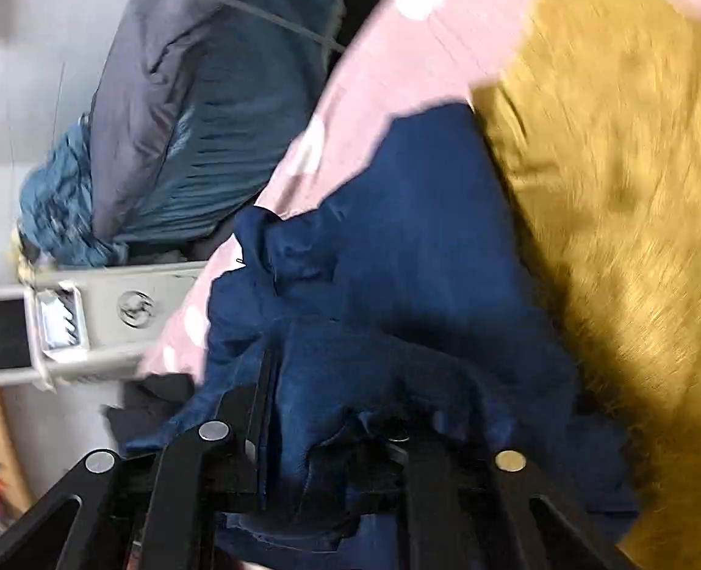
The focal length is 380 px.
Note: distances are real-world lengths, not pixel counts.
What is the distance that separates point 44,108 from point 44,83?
8.44 inches

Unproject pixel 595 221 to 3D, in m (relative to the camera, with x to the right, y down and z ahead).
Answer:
(0.109, -0.025, 0.139)

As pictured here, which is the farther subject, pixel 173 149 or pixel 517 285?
pixel 173 149

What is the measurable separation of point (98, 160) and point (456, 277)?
164.3 cm

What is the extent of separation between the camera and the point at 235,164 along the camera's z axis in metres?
1.160

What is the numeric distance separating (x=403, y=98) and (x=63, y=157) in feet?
6.025

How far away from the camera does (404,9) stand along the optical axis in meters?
0.262

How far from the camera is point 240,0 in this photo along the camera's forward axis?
52.1cm

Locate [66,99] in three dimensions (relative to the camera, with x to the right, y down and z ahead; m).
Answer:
(-1.433, -0.949, 1.356)

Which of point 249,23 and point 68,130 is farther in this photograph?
point 68,130

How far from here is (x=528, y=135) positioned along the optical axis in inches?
6.19

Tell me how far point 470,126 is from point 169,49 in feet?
2.166

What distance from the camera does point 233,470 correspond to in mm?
72

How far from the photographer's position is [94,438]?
1451 millimetres

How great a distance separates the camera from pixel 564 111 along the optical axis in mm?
138

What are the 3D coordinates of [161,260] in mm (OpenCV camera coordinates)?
(-948, -115, 1732)

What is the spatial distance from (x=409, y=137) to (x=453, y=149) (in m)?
0.027

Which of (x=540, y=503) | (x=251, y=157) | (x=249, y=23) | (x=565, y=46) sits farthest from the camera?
(x=251, y=157)

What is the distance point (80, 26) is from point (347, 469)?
1775 millimetres

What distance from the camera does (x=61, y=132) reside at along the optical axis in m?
1.595

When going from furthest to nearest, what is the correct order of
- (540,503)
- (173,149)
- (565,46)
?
1. (173,149)
2. (565,46)
3. (540,503)

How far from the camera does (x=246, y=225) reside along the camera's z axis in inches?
13.16
